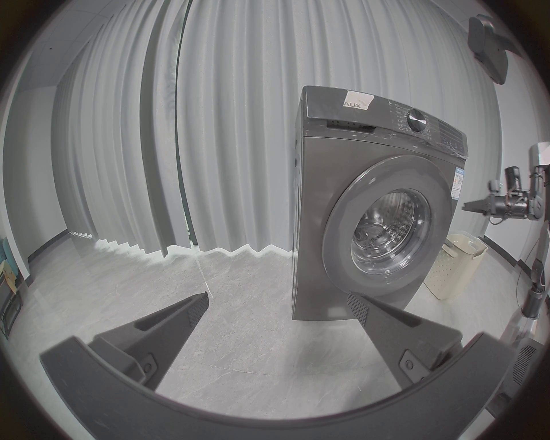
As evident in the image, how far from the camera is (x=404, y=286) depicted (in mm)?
465

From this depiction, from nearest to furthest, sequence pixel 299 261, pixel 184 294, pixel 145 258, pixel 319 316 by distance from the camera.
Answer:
pixel 299 261 → pixel 319 316 → pixel 184 294 → pixel 145 258

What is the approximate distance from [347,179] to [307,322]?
2.043 ft

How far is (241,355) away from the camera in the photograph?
1.472ft

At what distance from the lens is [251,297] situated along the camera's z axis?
2.388 ft

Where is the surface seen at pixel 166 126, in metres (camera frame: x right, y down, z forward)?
(-0.660, -0.575, 0.692)

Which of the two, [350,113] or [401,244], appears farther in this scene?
[401,244]

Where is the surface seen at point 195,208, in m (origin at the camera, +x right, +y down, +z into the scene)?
(-0.539, -0.076, 0.950)

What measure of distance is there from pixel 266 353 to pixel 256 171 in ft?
3.03

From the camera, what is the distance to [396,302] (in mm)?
507

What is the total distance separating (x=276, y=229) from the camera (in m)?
1.03

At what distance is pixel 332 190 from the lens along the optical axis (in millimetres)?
345

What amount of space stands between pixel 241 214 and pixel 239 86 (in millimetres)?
815

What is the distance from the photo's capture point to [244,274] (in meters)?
0.89

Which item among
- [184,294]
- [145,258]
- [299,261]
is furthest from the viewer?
[145,258]

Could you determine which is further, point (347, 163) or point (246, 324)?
point (246, 324)

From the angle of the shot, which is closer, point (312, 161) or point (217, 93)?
point (312, 161)

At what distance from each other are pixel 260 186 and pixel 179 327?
90.5 centimetres

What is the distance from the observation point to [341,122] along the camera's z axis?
27.3cm

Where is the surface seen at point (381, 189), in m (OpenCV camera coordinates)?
(0.279, -0.079, 0.330)

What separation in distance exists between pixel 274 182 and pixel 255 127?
34.8 cm

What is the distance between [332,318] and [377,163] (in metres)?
0.64

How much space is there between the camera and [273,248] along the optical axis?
112.5cm
